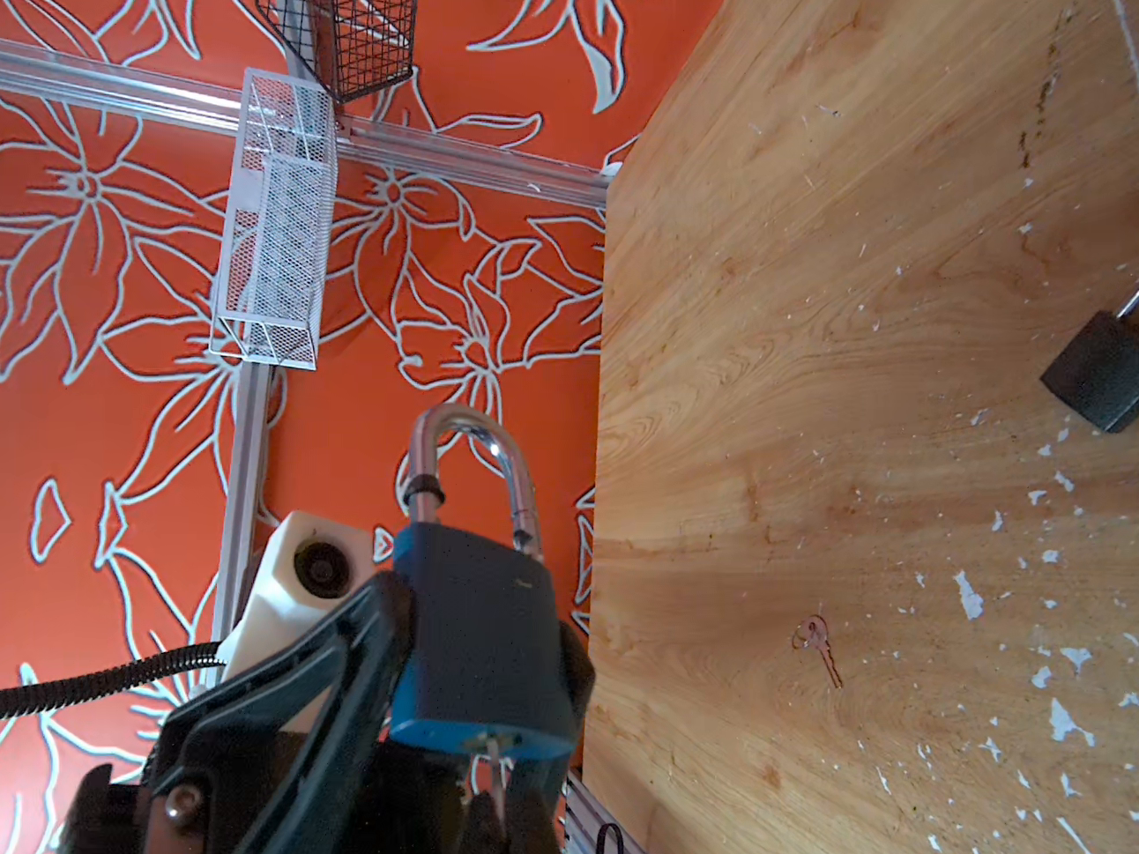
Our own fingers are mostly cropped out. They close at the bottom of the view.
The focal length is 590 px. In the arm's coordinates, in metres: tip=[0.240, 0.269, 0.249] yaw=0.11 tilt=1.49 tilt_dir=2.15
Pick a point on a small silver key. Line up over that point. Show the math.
Small silver key: at (493, 757)
Spot straight below the gripper: (502, 819)
Error right in the image ≈ 0.000 m
Error up in the image ≈ 0.008 m
Image right, in the arm's axes = (cos(yaw), sin(yaw)) = (cos(0.11), sin(0.11)) = (0.994, 0.110)
Image up, in the arm's axes = (-sin(yaw), cos(yaw)) = (-0.110, 0.994)
Move = error right * image right + error up * image up = 0.000 * (0.994, 0.110) + 0.008 * (-0.110, 0.994) = (-0.001, 0.008) m
New position = tip + move = (0.240, 0.269) + (-0.001, 0.008) = (0.239, 0.277) m
Length of the move = sqrt((-0.001)^2 + 0.008^2) = 0.008 m
Lined up already (within 0.02 m)? 0.008 < 0.02, so yes
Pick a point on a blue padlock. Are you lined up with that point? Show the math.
Blue padlock: at (477, 629)
Spot straight below the gripper: (502, 819)
Error right in the image ≈ 0.007 m (as if seen from straight overhead; perspective puts the point's pixel left of the landing spot)
Error up in the image ≈ 0.026 m
Image right, in the arm's axes = (cos(yaw), sin(yaw)) = (cos(0.11), sin(0.11)) = (0.994, 0.110)
Image up, in the arm's axes = (-sin(yaw), cos(yaw)) = (-0.110, 0.994)
Move = error right * image right + error up * image up = 0.007 * (0.994, 0.110) + 0.026 * (-0.110, 0.994) = (0.004, 0.027) m
New position = tip + move = (0.240, 0.269) + (0.004, 0.027) = (0.244, 0.296) m
Length of the move = sqrt(0.004^2 + 0.027^2) = 0.027 m
Lined up (within 0.02 m)? 0.027 >= 0.02, so no
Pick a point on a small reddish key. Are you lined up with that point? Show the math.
Small reddish key: at (816, 642)
Spot straight below the gripper: (502, 819)
Error right in the image ≈ -0.188 m (as if seen from straight overhead; perspective puts the point's pixel right of the landing spot)
Error up in the image ≈ 0.115 m
Image right, in the arm's axes = (cos(yaw), sin(yaw)) = (cos(0.11), sin(0.11)) = (0.994, 0.110)
Image up, in the arm's axes = (-sin(yaw), cos(yaw)) = (-0.110, 0.994)
Move = error right * image right + error up * image up = -0.188 * (0.994, 0.110) + 0.115 * (-0.110, 0.994) = (-0.200, 0.094) m
New position = tip + move = (0.240, 0.269) + (-0.200, 0.094) = (0.040, 0.363) m
Length of the move = sqrt((-0.200)^2 + 0.094^2) = 0.221 m
Lined up (within 0.02 m)? 0.221 >= 0.02, so no
